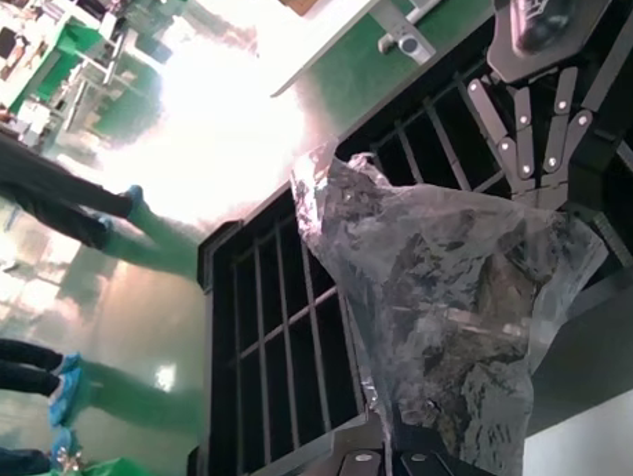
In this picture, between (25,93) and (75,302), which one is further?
(25,93)

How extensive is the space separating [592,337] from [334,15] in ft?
3.031

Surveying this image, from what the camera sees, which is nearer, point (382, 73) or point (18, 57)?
point (382, 73)

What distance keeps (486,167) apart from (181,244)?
2.571 meters

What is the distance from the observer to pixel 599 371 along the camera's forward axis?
387 mm

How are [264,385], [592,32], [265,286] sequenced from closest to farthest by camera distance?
[592,32] → [264,385] → [265,286]

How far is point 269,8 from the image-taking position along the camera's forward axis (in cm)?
139.0

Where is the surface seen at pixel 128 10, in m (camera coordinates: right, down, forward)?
(-2.383, -2.896, 6.880)

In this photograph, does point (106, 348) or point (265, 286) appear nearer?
point (265, 286)

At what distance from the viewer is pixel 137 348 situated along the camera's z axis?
2731 millimetres

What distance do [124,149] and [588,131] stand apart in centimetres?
461.2

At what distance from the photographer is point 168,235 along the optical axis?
10.102ft

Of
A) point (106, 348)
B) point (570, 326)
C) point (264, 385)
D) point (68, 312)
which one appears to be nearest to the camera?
point (570, 326)

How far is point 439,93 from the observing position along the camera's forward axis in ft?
1.798

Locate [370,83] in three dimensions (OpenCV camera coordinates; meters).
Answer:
(0.232, -0.665, 2.301)

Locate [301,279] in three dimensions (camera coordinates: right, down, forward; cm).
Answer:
(-1.6, 4.5, 59.9)

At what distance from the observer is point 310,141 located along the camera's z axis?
2.437m

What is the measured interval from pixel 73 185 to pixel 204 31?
1.867 meters

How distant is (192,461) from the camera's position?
0.527 metres

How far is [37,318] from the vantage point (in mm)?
3990

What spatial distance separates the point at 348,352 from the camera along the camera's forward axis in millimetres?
491

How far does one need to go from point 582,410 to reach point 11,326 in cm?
467.9

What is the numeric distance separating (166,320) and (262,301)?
2156mm
